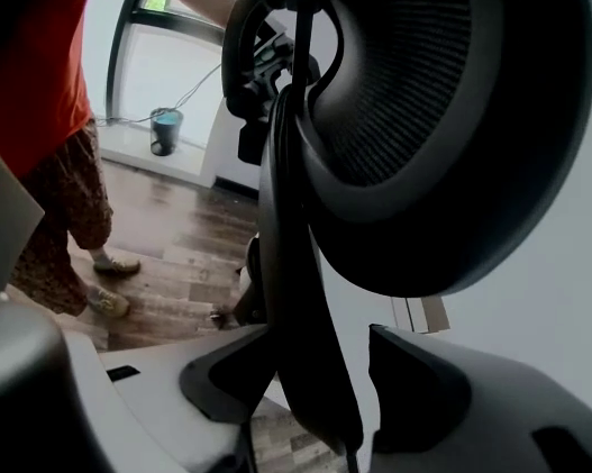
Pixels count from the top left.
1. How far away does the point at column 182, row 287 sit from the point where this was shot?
~82.2 cm
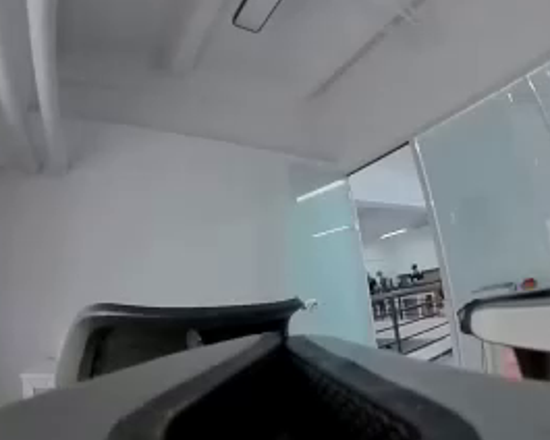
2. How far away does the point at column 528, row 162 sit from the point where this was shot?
~197.8 cm
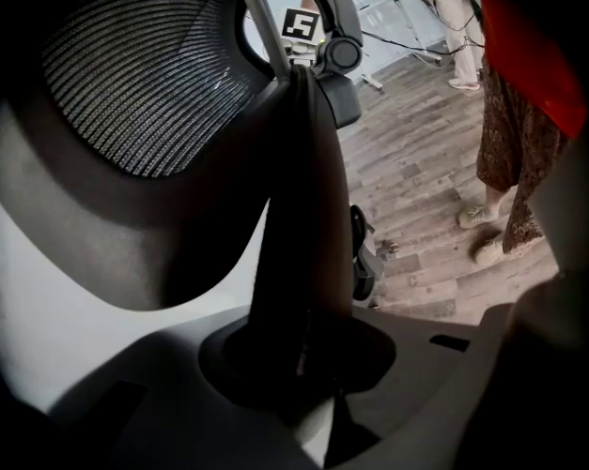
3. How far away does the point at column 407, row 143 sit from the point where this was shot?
~81.4 cm
